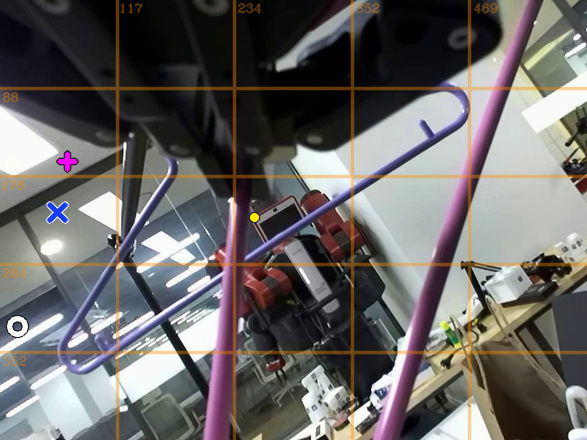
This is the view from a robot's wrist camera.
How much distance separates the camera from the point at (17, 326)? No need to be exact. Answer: 3.4m
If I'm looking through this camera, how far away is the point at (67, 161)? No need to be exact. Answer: 3.0m
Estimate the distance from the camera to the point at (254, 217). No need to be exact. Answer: 2.4m
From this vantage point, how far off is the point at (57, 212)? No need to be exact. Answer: 3.3m
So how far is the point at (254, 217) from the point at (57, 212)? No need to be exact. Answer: 1.7m
